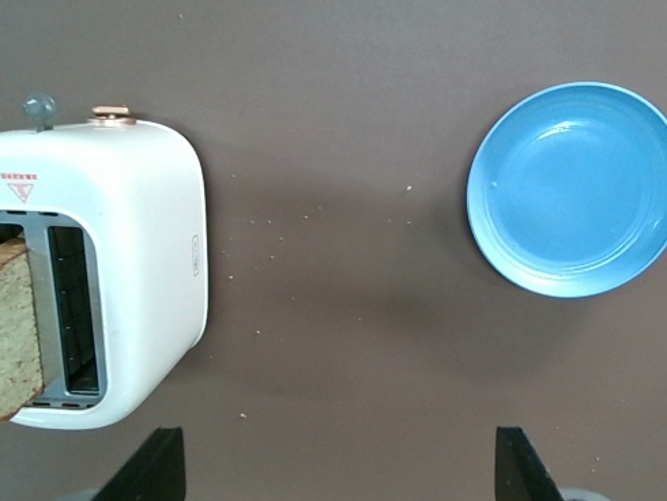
In camera coordinates, the blue plate near <577, 191> has a depth of 47.7 centimetres.
In camera coordinates, the white toaster near <139, 260> has a depth of 38.6 centimetres.
In camera coordinates, the spot at <195, 271> has a depth of 49.7 centimetres.
In camera coordinates, the spot at <639, 482> has a depth of 56.1 centimetres.
